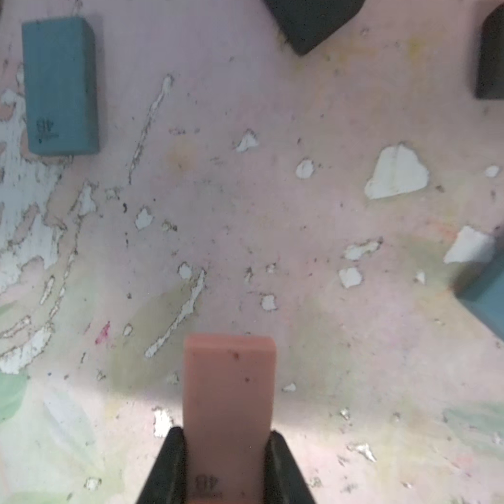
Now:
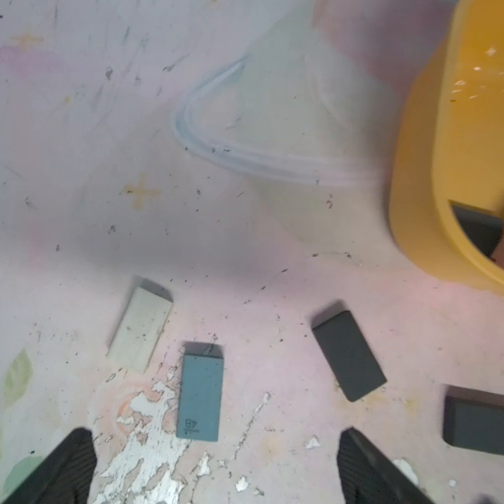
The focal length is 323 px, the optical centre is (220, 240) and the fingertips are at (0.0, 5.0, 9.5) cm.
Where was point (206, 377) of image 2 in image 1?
[58, 50]
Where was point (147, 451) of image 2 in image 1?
[7, 191]
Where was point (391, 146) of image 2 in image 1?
out of view
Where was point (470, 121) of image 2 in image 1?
out of view
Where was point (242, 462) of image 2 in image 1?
[140, 187]
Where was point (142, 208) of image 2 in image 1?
out of view
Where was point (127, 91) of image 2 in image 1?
out of view
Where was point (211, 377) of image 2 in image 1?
[65, 48]
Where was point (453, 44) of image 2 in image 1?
out of view
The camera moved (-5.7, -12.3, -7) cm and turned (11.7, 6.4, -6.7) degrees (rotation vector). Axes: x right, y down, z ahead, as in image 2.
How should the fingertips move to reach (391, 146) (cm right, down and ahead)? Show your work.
In image 1: out of view, so can't triangulate
Depth ≈ 21.7 cm
Right of the camera ≈ 11.6 cm
Down from the camera ≈ -6.0 cm
Offset = (right, down, depth) - fingertips = (11.6, -6.0, 21.7) - (0.0, 5.0, 9.5) = (11.6, -11.0, 12.2) cm
If I closed now, would that point be between the fingertips? no
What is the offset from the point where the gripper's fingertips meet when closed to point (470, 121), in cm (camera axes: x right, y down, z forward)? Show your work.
In image 1: out of view, so can't triangulate
Depth ≈ 21.4 cm
Right of the camera ≈ 16.6 cm
Down from the camera ≈ -7.4 cm
Offset = (right, down, depth) - fingertips = (16.6, -7.4, 21.4) - (0.0, 5.0, 9.5) = (16.6, -12.4, 11.9) cm
If I closed now, would that point be between the fingertips? no
